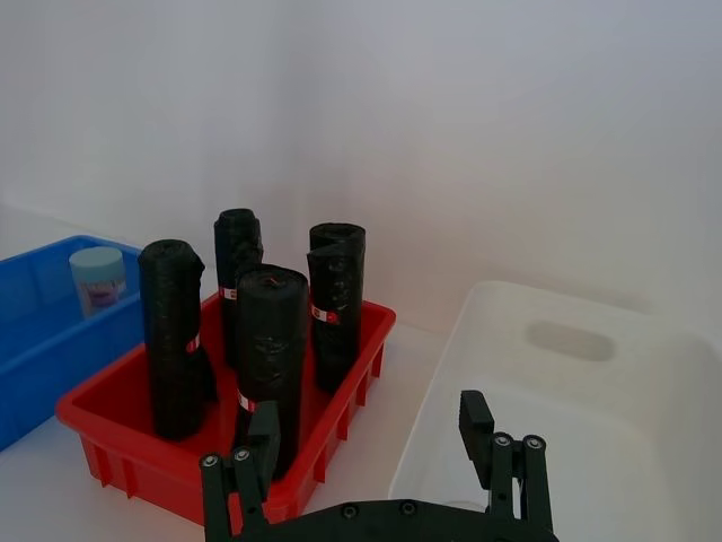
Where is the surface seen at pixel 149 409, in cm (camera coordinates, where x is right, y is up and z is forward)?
(-17.3, -11.4, 36.4)

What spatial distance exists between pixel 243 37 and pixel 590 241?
430 millimetres

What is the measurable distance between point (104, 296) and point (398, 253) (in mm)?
323

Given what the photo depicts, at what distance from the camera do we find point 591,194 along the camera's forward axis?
0.420 m

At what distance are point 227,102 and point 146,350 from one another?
0.332m

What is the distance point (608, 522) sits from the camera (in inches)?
12.72

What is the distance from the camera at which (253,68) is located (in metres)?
0.503

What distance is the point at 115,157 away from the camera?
24.87 inches

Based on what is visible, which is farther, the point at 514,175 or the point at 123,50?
the point at 123,50

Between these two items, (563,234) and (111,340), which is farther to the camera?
(563,234)

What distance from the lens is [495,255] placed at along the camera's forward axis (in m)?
0.480

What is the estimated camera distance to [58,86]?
0.618 m

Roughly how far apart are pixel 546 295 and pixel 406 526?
34.8 cm

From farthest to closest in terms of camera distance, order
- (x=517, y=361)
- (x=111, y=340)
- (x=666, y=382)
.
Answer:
1. (x=517, y=361)
2. (x=111, y=340)
3. (x=666, y=382)

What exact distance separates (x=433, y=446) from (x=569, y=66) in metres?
0.348

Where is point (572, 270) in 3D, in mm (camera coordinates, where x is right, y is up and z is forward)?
(219, 1, 454)

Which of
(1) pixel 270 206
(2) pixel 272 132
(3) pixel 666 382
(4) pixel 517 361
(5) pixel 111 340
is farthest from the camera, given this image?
(1) pixel 270 206

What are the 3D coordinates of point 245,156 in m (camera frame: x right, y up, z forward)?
(-0.142, 0.143, 0.552)

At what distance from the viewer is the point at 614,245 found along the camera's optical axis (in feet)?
1.407

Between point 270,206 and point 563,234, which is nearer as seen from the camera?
point 563,234

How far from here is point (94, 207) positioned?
68.9 cm

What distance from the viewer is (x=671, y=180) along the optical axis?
390 millimetres

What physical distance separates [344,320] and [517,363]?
0.597ft
